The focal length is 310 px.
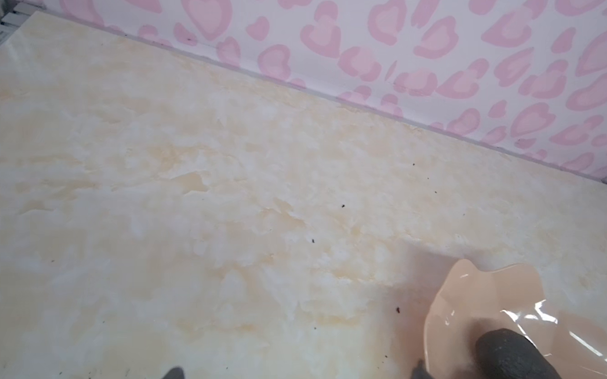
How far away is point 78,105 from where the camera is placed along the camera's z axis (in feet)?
1.224

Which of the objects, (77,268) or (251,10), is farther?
(251,10)

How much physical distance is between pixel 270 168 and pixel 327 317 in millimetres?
192

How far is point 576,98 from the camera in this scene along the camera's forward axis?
570 millimetres

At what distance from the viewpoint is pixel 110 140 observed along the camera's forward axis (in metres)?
0.359

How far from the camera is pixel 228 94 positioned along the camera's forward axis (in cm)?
46.7

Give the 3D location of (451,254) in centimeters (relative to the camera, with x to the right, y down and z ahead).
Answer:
(20.5, 8.6, 42.5)

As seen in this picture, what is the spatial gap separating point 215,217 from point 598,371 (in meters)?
0.450

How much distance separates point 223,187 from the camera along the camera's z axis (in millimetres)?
371

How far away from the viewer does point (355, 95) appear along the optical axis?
0.571m

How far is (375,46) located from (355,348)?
42.4cm

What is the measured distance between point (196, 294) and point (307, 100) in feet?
1.126

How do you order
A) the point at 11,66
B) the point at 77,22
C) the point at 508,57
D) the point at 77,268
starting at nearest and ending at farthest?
1. the point at 77,268
2. the point at 11,66
3. the point at 77,22
4. the point at 508,57

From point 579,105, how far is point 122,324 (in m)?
0.777

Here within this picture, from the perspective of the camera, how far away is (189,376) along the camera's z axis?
0.252 metres

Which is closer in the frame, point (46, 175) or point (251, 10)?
point (46, 175)

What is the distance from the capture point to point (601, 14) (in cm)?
46.8

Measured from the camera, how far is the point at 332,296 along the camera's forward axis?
1.098ft

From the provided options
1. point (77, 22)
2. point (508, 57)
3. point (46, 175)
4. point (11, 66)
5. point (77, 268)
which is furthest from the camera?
point (508, 57)

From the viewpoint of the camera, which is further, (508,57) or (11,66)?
(508,57)

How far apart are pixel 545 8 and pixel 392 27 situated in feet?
0.702

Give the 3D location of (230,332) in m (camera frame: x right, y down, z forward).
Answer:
(-0.070, 0.128, 0.282)

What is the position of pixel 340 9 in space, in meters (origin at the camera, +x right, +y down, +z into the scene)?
(0.053, -0.247, 0.471)
